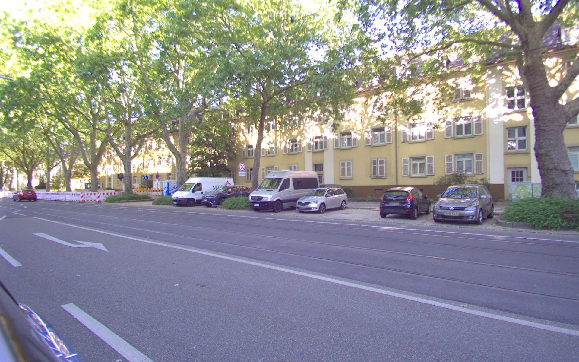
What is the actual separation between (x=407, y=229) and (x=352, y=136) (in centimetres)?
2066

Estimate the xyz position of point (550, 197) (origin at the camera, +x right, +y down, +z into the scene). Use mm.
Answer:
(10048, 653, 11386)

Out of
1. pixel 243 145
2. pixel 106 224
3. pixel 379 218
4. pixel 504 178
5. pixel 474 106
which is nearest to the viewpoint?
pixel 106 224

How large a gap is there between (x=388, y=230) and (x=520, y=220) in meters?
5.39

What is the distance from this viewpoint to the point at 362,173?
29.1 metres

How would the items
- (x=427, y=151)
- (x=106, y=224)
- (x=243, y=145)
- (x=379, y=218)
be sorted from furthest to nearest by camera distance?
(x=243, y=145)
(x=427, y=151)
(x=379, y=218)
(x=106, y=224)

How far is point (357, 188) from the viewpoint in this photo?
29.3 m

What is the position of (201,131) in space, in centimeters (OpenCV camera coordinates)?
(-1040, -589, 3742)

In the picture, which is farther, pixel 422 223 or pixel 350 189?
pixel 350 189

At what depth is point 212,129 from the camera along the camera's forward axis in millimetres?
38072

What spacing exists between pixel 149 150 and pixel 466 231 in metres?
54.4

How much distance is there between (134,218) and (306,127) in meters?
22.1

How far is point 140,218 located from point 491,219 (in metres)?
16.4

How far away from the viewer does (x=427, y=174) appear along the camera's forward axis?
25.4m

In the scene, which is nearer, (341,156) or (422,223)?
(422,223)

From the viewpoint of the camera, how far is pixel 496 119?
22.4m

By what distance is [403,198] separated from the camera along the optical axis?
13917 mm

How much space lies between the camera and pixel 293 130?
113 ft

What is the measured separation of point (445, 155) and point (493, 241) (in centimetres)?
1910

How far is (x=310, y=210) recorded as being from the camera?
17271 mm

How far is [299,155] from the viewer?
33.8 m

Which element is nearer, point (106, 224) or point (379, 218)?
point (106, 224)

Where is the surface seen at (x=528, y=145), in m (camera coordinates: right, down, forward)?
(17.19, -2.38, 21.23)
